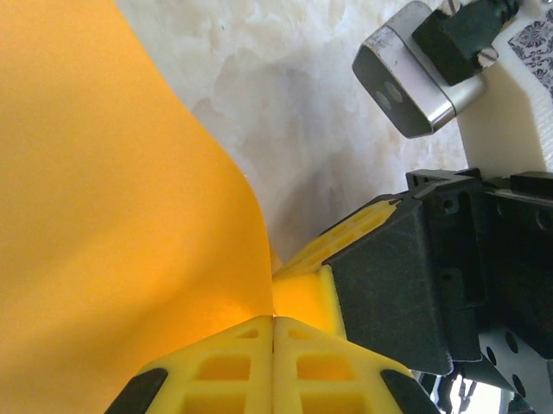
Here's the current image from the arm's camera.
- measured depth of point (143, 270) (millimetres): 105
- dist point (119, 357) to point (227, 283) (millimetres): 43
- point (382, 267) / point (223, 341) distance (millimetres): 62
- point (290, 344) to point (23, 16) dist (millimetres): 102
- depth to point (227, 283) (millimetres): 127
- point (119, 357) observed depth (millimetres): 99
